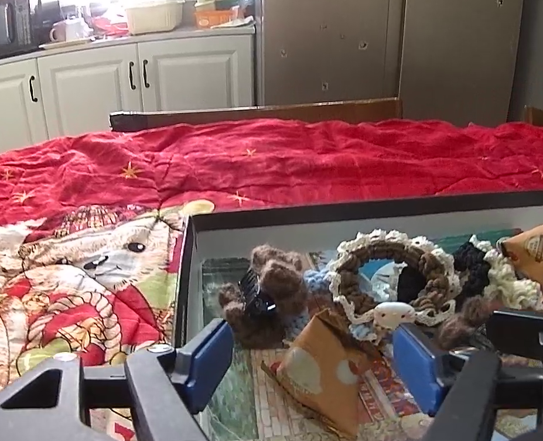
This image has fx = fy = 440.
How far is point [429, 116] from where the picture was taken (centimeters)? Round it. Approximately 141cm.
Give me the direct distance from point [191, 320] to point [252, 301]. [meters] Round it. ~0.04m
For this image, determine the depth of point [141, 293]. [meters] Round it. Roughly 0.29m from the viewpoint.
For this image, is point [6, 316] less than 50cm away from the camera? Yes.
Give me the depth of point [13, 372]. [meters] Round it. It's roughly 0.23m from the lens.
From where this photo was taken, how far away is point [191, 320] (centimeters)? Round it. It's roughly 24cm from the lens.
